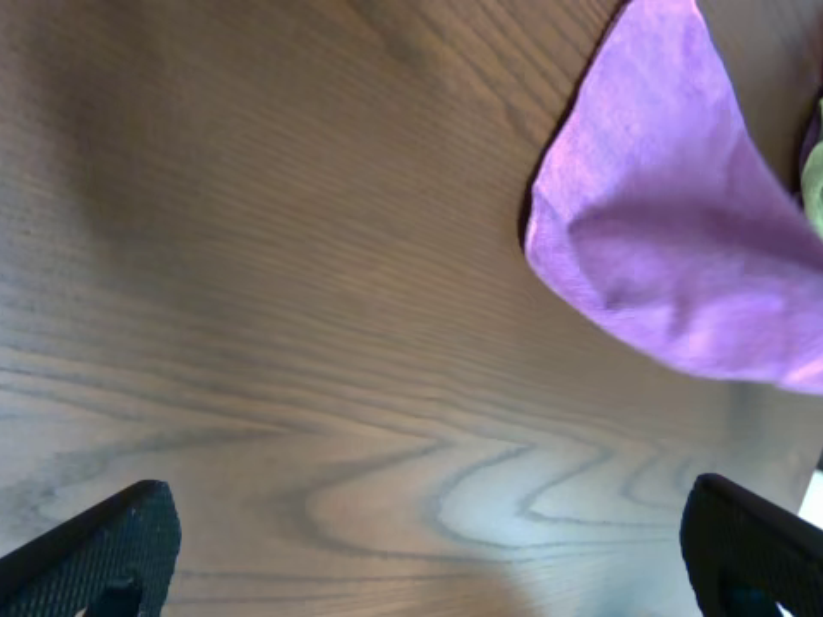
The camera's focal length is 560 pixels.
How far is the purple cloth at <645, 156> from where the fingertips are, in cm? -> Around 34.5 centimeters, I'd say.
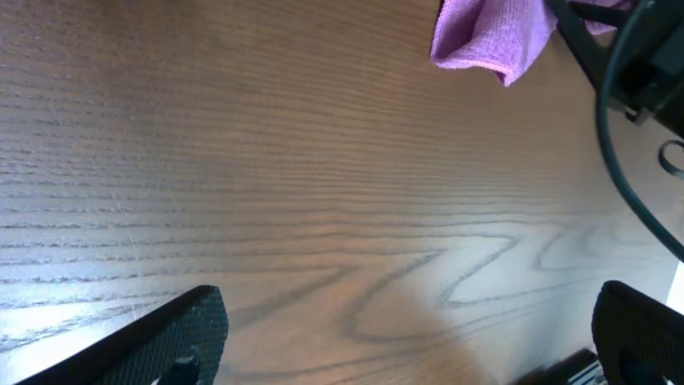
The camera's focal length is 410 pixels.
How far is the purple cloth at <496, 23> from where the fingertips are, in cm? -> Around 21.9 centimeters, I'd say.
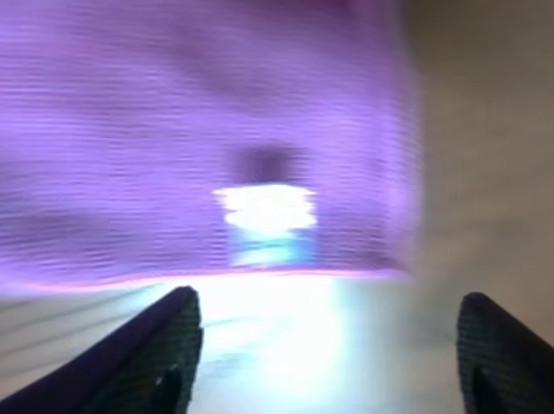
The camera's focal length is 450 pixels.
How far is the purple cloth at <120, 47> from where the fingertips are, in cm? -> Around 10.9 centimeters, I'd say.
